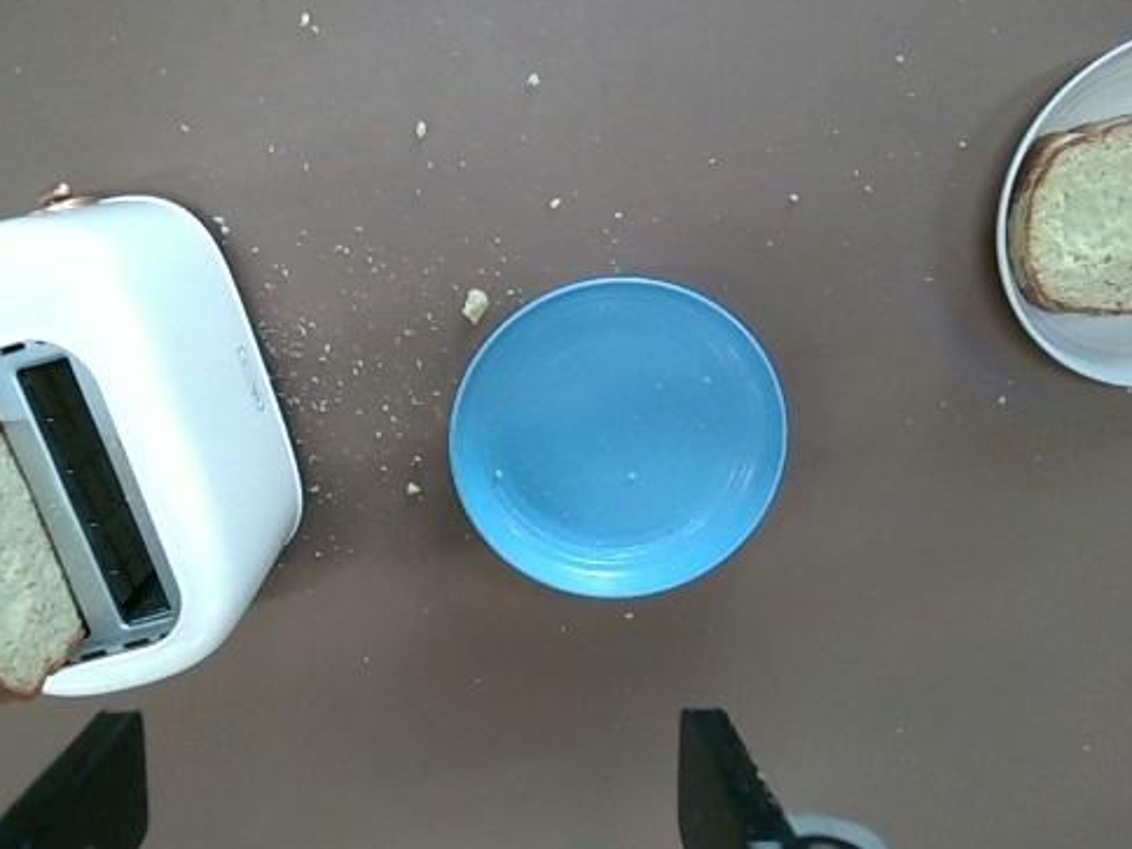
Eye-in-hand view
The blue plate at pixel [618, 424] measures 7.7 inches across.
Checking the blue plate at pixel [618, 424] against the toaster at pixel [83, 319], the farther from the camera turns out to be the blue plate.
